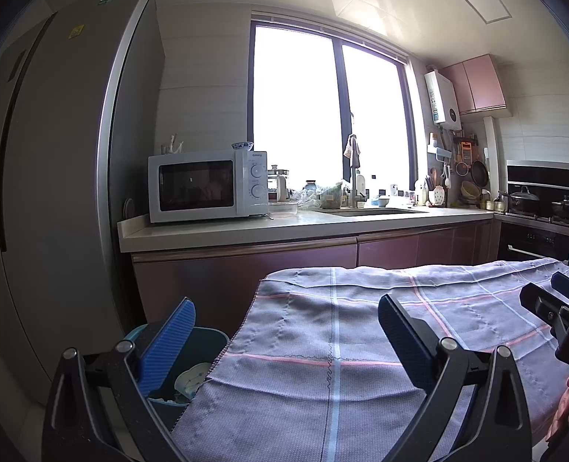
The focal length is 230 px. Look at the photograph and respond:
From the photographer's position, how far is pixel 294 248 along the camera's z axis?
2.216 feet

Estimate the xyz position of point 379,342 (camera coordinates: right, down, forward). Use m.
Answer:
(0.118, 0.139, 0.241)

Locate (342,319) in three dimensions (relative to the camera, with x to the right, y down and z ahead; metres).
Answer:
(0.082, 0.126, 0.299)

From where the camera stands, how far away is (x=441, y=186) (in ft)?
5.089

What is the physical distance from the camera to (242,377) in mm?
191

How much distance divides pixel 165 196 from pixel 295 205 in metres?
0.518

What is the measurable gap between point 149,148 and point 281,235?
2.550ft

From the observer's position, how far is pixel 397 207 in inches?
55.19

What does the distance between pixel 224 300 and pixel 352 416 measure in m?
0.551

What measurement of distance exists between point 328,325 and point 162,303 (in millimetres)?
519

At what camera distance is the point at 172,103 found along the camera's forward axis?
0.961 metres

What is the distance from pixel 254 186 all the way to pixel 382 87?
1570 millimetres

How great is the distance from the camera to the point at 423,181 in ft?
5.236

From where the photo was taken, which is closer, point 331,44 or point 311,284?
point 311,284

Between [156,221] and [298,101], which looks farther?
[298,101]

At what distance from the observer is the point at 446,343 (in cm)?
6.0

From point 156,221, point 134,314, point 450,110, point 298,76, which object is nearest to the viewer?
point 134,314

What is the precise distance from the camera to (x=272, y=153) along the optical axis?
4.338 ft

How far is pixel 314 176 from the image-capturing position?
1.398 metres

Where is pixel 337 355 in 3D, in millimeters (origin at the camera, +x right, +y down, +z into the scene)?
(58, 138, 218)

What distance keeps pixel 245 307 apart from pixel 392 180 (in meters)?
1.386

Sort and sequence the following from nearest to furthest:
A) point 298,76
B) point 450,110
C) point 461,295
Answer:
1. point 461,295
2. point 298,76
3. point 450,110
